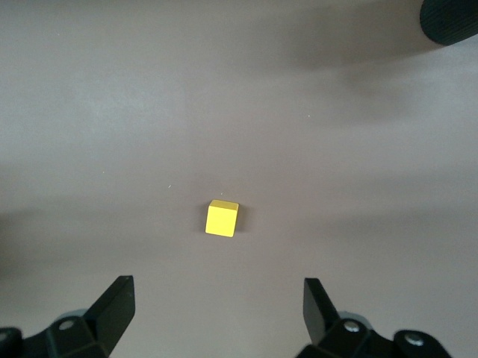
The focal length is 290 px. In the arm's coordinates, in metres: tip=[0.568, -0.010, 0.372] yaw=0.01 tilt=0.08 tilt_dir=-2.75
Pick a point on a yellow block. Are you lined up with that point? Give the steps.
Yellow block: pixel (221, 212)
Going straight down, the gripper lands at: (248, 183)
Error right in the picture ≈ -0.045 m
Error up in the picture ≈ -0.044 m
Picture right, in the arm's axes = (cos(yaw), sin(yaw)) = (cos(0.01), sin(0.01)) = (1.000, 0.010)
Picture up, in the arm's axes = (-sin(yaw), cos(yaw)) = (-0.010, 1.000)
Move = error right * picture right + error up * picture up = -0.045 * (1.000, 0.010) + (-0.044) * (-0.010, 1.000) = (-0.045, -0.044) m
Target = tip + move = (0.568, -0.010) + (-0.045, -0.044) = (0.523, -0.054) m
Distance to move = sqrt((-0.045)^2 + (-0.044)^2) = 0.063 m
Lined up (within 0.02 m)? 0.063 >= 0.02, so no
